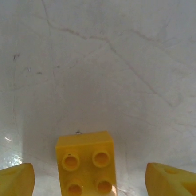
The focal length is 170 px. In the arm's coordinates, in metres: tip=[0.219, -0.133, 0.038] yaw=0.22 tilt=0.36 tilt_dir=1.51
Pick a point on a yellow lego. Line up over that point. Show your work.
Yellow lego: at (87, 175)
Where the gripper would land: (89, 171)
Gap right in the image ≈ -0.001 m
Gap up in the image ≈ -0.003 m
Image right, in the arm's axes = (cos(yaw), sin(yaw)) = (cos(0.22), sin(0.22)) = (0.976, 0.218)
Image up, in the arm's axes = (-sin(yaw), cos(yaw)) = (-0.218, 0.976)
Move = gap right · image right + gap up · image up = -0.001 · (0.976, 0.218) + (-0.003) · (-0.218, 0.976) = (0.000, -0.003) m
Target = tip + move = (0.219, -0.133) + (0.000, -0.003) = (0.219, -0.136) m
Distance to move = √(0.000² + (-0.003)²) = 0.003 m
Lined up before the move (within 0.02 m)? 0.003 < 0.02, so yes
